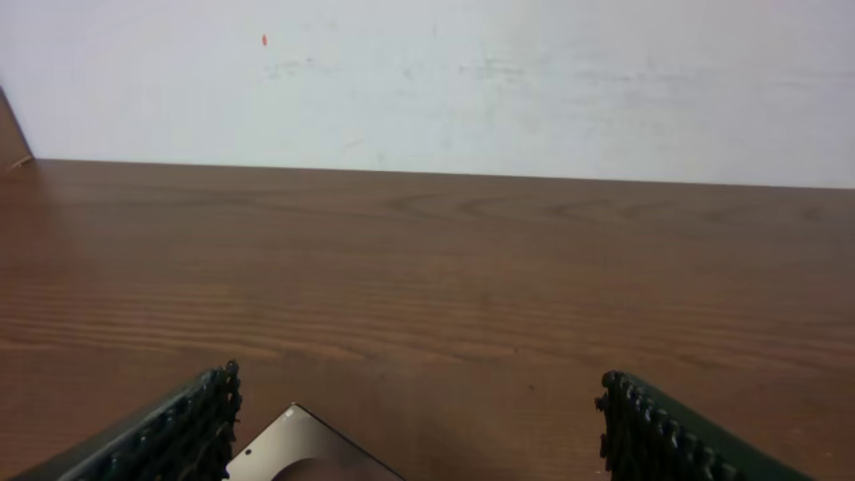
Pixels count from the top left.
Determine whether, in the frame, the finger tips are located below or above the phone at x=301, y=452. Above
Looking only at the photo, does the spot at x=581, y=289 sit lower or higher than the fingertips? Higher
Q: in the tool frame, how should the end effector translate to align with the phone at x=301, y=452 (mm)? Left: 74 mm and down: 145 mm
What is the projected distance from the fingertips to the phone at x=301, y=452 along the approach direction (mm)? 97 mm
